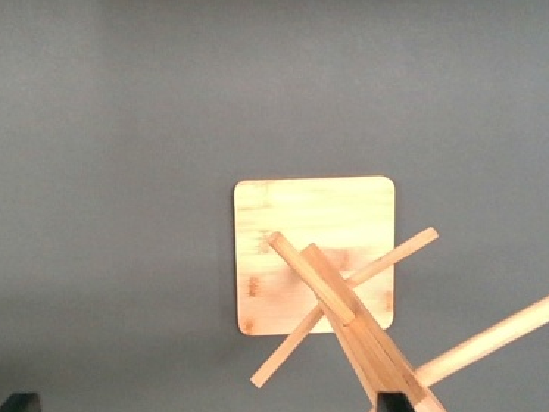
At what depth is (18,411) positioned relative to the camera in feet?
0.438

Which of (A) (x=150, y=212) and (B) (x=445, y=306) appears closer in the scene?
(A) (x=150, y=212)

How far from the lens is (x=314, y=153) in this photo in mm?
586

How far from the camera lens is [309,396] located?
62.0 centimetres

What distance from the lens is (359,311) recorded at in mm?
380

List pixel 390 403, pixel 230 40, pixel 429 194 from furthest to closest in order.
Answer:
pixel 429 194, pixel 230 40, pixel 390 403

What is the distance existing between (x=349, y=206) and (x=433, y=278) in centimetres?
12.4

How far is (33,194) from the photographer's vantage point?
0.561 meters

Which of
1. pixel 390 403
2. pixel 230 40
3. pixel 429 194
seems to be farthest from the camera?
pixel 429 194

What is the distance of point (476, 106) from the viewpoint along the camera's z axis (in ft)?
1.960

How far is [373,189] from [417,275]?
0.355 ft

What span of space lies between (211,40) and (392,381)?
39.4 centimetres

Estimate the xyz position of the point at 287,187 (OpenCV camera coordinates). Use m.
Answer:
(0.013, -0.018, 0.578)

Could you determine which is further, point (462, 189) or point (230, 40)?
point (462, 189)

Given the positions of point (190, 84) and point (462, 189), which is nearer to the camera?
point (190, 84)

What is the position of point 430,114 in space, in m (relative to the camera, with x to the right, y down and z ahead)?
(0.158, -0.094, 0.594)

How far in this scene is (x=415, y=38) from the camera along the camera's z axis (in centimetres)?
58.2

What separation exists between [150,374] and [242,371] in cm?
9.7

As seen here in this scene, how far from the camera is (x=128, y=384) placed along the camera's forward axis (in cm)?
59.6

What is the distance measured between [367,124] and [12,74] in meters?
0.358

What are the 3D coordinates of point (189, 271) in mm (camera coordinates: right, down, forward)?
(-89, 68, 588)

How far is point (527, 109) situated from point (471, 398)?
31.6 cm

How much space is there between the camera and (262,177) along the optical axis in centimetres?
58.3
